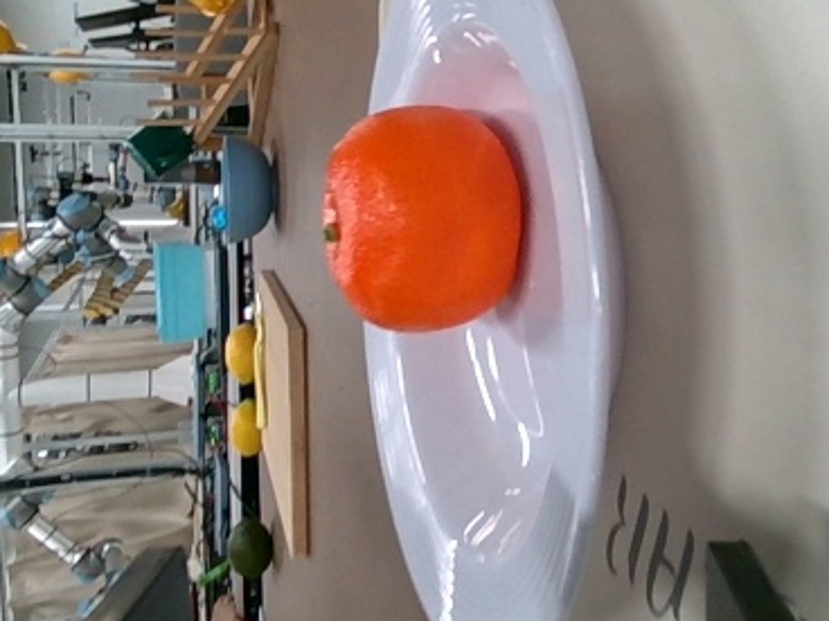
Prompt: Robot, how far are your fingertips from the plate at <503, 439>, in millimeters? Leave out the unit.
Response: 142

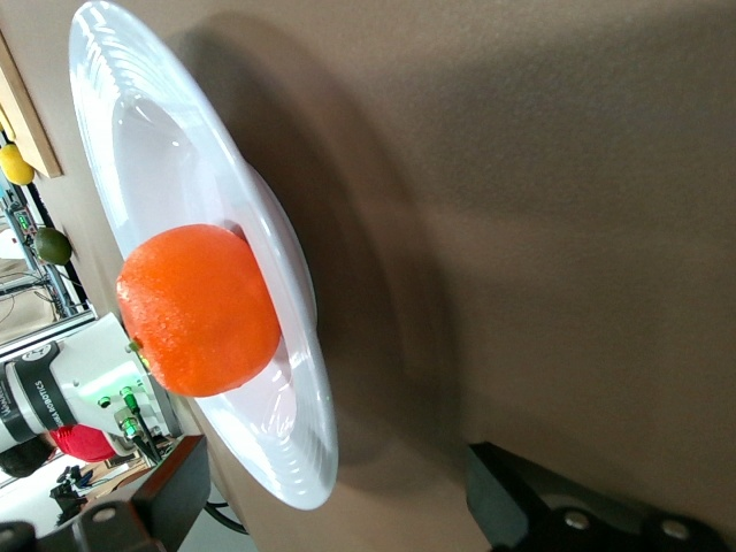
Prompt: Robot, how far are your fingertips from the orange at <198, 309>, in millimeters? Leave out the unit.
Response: 73

